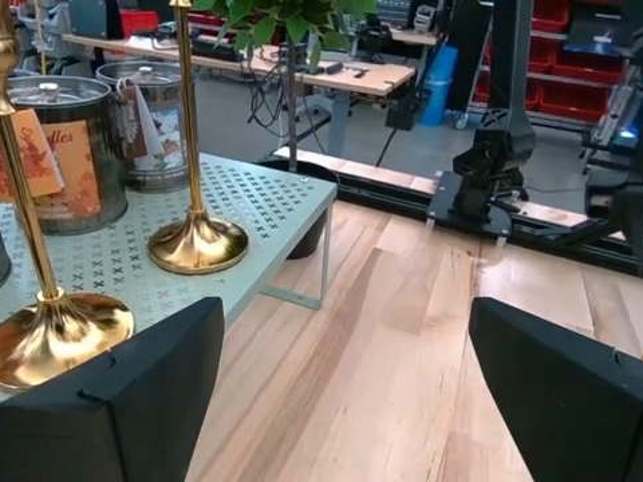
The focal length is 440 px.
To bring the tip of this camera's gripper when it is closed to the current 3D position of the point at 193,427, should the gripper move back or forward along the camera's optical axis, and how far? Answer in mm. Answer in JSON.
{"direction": "back", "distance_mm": 24}

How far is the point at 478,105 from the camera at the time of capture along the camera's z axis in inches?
155.83

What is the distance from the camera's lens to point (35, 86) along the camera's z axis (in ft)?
0.927

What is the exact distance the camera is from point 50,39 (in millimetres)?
2319

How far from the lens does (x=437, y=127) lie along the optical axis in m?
3.900

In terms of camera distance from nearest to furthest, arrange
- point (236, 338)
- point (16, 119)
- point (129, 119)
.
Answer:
point (16, 119) < point (129, 119) < point (236, 338)

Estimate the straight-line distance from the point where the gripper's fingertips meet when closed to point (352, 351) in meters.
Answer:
0.342

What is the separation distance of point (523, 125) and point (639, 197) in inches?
9.33

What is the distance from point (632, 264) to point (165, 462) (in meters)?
0.719

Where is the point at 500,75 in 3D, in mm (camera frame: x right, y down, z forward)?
(243, -225, 595)

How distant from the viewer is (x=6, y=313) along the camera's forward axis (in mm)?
226

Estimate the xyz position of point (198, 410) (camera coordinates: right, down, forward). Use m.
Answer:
(-0.025, 0.035, 0.089)

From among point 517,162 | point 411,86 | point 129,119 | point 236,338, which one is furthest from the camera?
point 411,86

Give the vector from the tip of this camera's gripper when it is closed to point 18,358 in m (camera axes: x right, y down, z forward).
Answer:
(-0.145, 0.033, 0.081)

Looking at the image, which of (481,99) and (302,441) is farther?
(481,99)

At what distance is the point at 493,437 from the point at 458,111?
402.3 centimetres

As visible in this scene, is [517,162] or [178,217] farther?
[517,162]

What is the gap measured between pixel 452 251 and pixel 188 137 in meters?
0.452

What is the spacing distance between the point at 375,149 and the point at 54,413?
3.231 m

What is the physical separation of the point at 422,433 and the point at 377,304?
6.64 inches

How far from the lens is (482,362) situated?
102 mm

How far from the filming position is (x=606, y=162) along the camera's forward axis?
371.7cm

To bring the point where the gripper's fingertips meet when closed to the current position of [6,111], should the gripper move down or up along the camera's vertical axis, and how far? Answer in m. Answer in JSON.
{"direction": "up", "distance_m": 0.069}

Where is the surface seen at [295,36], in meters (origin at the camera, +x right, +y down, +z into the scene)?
(-0.025, -0.190, 0.403)

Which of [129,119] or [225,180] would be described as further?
[225,180]

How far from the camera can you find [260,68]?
2.059 meters

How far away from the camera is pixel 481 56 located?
12.347ft
